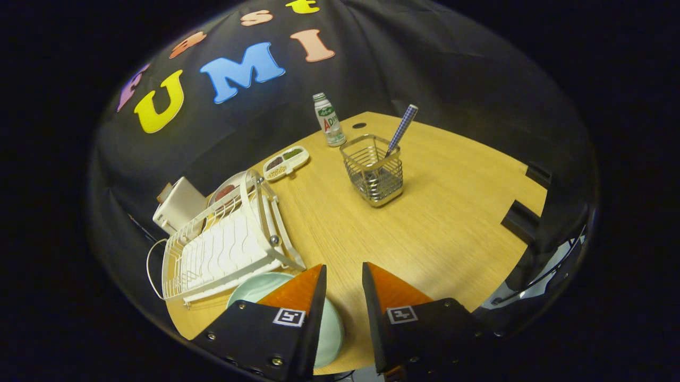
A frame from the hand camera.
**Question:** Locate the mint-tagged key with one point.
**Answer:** no mint-tagged key in this image

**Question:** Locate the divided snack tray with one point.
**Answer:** (287,162)

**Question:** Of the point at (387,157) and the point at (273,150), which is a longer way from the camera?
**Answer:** the point at (273,150)

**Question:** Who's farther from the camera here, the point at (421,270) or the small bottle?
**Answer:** the small bottle

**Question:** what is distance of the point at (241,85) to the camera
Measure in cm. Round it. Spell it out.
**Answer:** forty-eight centimetres

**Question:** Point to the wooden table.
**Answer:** (441,211)

